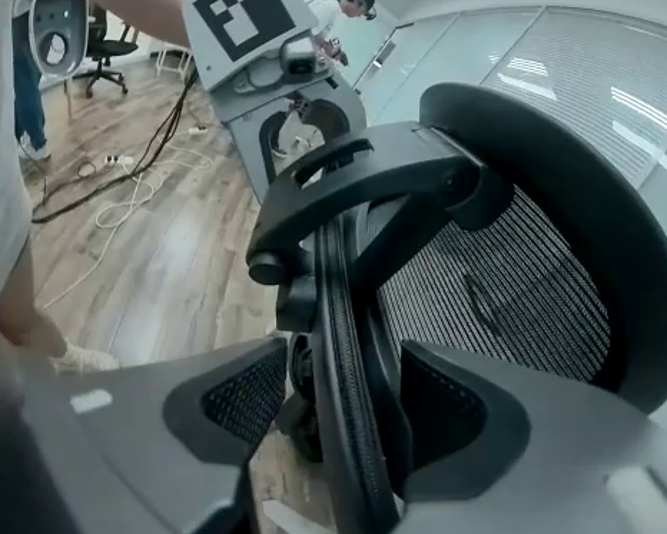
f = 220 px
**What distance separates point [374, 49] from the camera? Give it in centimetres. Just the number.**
265.7

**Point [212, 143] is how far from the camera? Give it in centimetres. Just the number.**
165.0

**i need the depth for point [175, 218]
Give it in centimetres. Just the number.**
108.8

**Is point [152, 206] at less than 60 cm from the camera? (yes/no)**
No

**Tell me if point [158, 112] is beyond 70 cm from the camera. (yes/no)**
Yes

